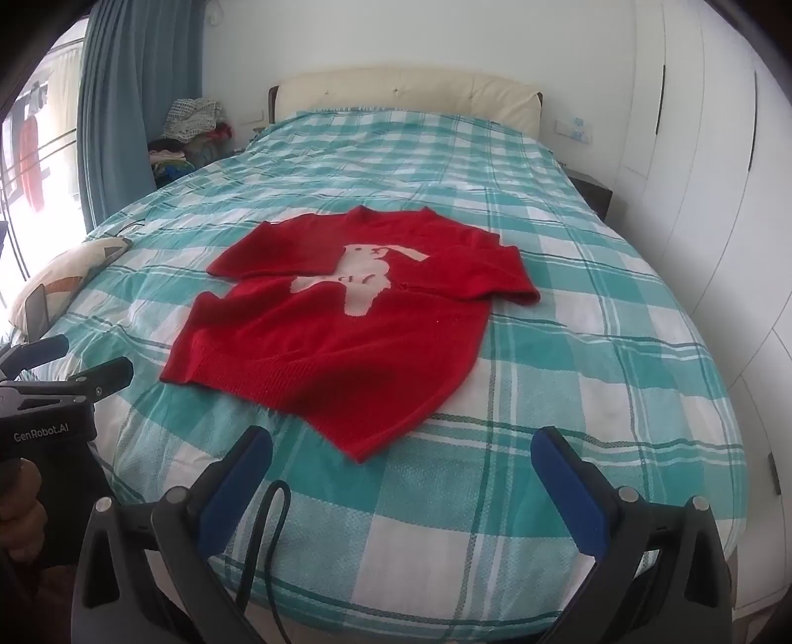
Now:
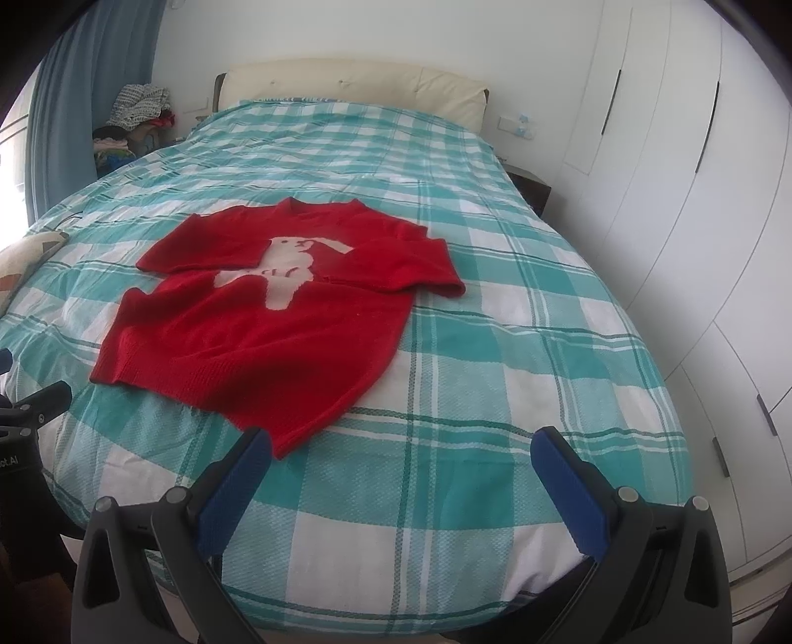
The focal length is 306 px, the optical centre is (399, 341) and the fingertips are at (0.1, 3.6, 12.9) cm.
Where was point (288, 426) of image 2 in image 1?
[369, 431]
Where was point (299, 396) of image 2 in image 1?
[381, 400]
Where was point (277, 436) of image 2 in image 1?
[357, 439]
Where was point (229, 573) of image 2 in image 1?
[295, 574]
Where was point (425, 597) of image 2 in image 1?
[489, 603]
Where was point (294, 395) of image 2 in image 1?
[376, 400]
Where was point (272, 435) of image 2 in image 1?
[351, 438]
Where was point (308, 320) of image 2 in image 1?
[387, 327]
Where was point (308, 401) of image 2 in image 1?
[391, 406]
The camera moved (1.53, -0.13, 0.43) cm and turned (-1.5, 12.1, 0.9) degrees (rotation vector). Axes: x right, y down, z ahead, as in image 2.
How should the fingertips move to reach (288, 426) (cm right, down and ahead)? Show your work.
Same point in image 1: (369, 431)
Lens distortion: too large to triangulate
Estimated depth ≈ 22.1 cm
Right of the camera ≈ -8.6 cm
Down from the camera ≈ 6.7 cm
From the fingertips = (right, down, depth) − fingertips = (-8.6, 6.7, 22.1) − (0.1, 3.6, 12.9) = (-8.7, 3.1, 9.2) cm
Between the fingers? no
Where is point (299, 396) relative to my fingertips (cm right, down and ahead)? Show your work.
Same point in image 1: (381, 400)
Lens distortion: too large to triangulate
Estimated depth ≈ 24.0 cm
Right of the camera ≈ -8.3 cm
Down from the camera ≈ 4.5 cm
From the fingertips = (right, down, depth) − fingertips = (-8.3, 4.5, 24.0) − (0.1, 3.6, 12.9) = (-8.4, 0.9, 11.1) cm
Between the fingers? no
